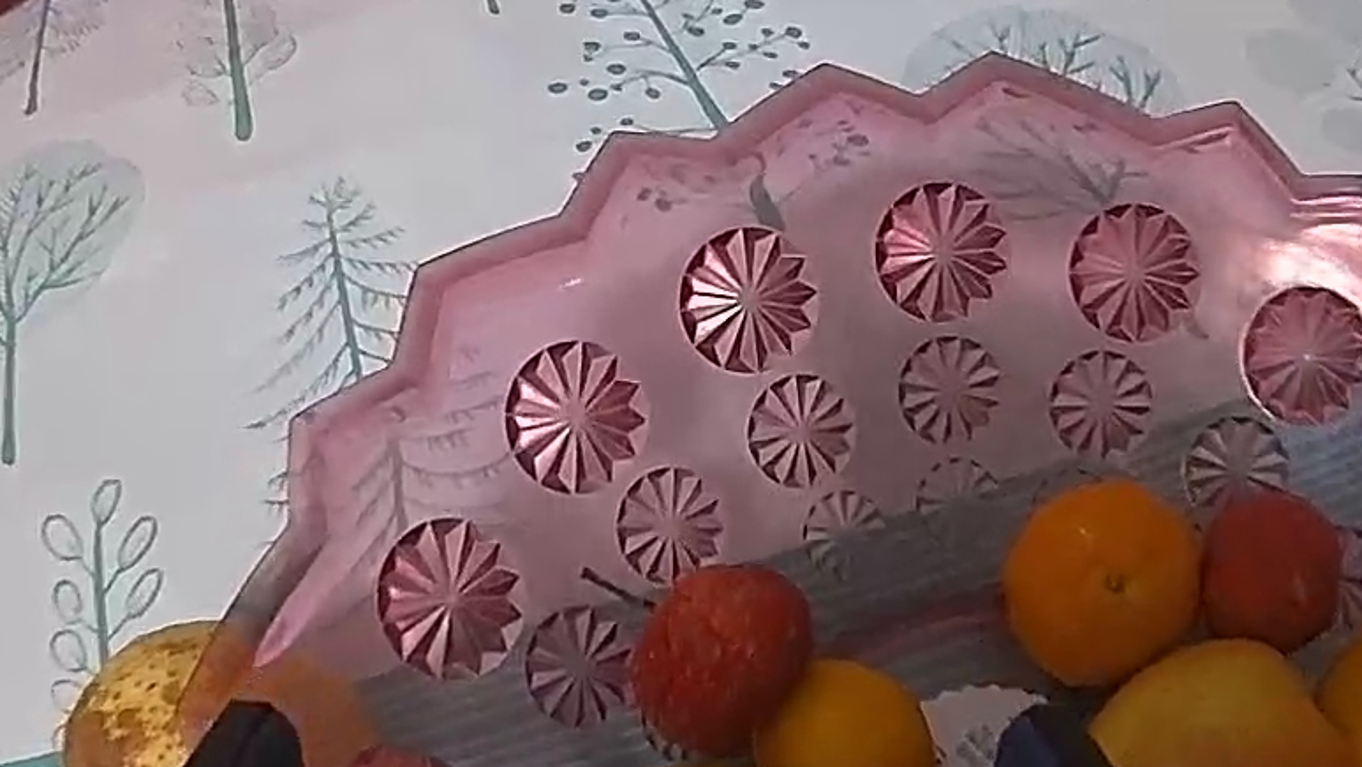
For grasp planning: is the width of the bumpy red fruit near (725, 646) more than 50 millimetres?
Answer: no
What camera-frame translation would place the yellow fruit near (851, 750) exactly where the bumpy red fruit near (725, 646) is (left/right, up/down, forward/back)? In millimeters, please.
Answer: left 22 millimetres; up 18 millimetres; forward 5 millimetres
